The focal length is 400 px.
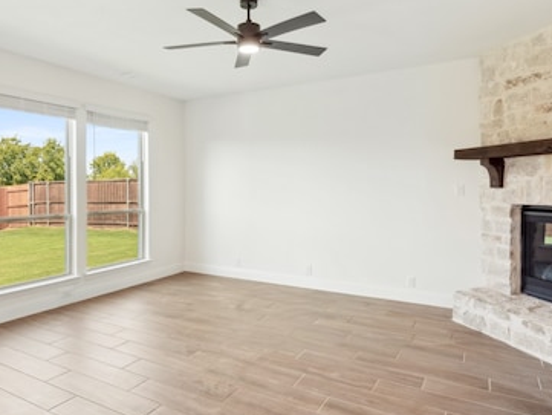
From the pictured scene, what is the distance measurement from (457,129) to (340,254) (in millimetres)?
2066

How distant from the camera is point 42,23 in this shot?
3292mm

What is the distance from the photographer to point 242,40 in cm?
289

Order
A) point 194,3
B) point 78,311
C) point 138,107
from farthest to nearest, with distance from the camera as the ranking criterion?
point 138,107
point 78,311
point 194,3

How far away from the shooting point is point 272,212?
587 cm

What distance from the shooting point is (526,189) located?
4063mm

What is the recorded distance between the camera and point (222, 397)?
2726 millimetres

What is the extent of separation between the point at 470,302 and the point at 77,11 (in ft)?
14.6

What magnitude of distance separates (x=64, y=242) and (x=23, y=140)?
51.6 inches

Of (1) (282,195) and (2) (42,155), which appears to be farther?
(1) (282,195)

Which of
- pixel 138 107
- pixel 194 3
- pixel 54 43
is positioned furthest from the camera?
pixel 138 107

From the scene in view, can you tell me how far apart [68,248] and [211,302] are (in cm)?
189

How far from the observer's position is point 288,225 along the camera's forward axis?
5765mm

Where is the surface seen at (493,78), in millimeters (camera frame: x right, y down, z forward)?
(2251, -1361, 4351)

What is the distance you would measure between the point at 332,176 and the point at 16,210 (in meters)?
4.00

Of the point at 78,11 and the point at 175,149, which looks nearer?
the point at 78,11

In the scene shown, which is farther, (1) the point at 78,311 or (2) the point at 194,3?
(1) the point at 78,311

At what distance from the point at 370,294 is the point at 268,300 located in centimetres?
130

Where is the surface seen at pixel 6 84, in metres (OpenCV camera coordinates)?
(-2.85, -1.29, 3.96)

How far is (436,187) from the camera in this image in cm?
484

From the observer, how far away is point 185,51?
4035 millimetres

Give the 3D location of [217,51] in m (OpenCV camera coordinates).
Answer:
(-0.62, -1.63, 4.06)

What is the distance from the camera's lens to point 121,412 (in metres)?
2.49
